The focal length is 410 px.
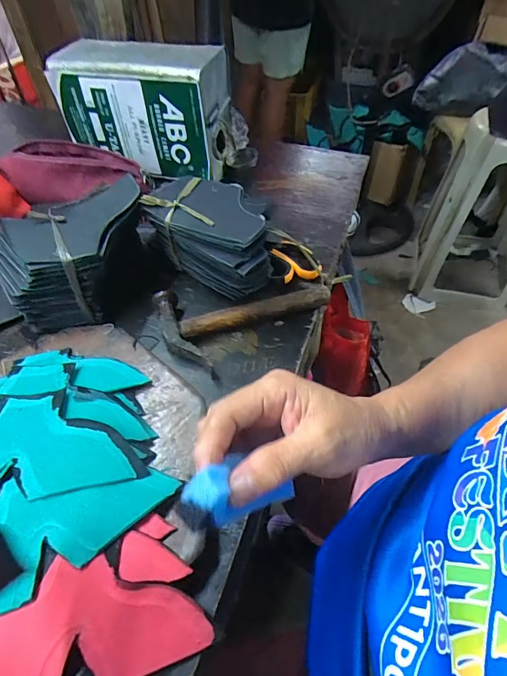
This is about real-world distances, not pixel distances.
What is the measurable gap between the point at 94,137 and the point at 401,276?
1.241m

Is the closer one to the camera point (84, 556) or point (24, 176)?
point (84, 556)

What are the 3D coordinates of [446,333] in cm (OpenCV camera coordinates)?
(64.2, -1.4, 137.1)

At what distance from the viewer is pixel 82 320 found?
44.6 centimetres

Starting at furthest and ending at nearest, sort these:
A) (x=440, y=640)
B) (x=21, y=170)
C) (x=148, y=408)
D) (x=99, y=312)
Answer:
(x=21, y=170) → (x=99, y=312) → (x=148, y=408) → (x=440, y=640)

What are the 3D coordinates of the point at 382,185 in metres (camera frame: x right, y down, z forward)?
(0.498, -0.587, 1.584)

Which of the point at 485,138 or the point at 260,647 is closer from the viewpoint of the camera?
the point at 260,647

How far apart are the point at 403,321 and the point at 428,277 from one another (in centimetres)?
17.4

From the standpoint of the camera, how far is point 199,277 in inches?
18.66

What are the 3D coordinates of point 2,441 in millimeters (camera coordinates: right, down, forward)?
(-195, 80, 319)

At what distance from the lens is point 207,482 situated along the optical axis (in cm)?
20.6

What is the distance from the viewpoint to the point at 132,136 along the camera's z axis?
0.604m

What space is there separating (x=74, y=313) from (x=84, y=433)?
167 mm

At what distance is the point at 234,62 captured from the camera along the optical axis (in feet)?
6.032

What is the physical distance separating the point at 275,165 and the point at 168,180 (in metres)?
0.173

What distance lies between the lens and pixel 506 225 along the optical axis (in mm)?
1507

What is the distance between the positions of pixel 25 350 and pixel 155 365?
134 millimetres

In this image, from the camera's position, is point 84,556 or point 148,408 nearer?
point 84,556

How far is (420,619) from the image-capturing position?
0.220 metres

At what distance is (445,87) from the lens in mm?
1330

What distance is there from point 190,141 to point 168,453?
444 mm

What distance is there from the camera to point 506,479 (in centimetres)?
19.8

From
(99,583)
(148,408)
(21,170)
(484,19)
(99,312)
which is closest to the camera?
(99,583)
